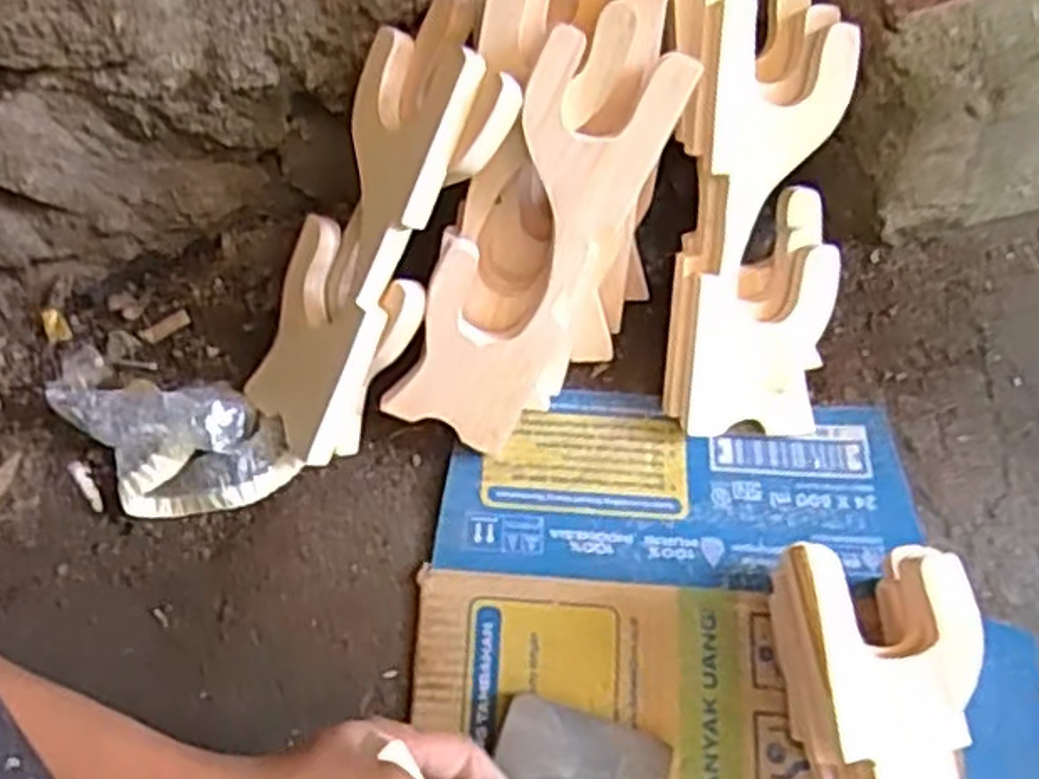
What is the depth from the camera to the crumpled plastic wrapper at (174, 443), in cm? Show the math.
Edge pixels: (46, 384), (302, 467)
Physical span parallel to the image plane ≈ 14.9 cm
Span in pixels = √((302 − 46)² + (467 − 384)²) = 269 px
Focal length ≈ 980 px
Depth = focal length × physical span / span in pixels = 980 × 14.9 / 269 = 54.3 cm
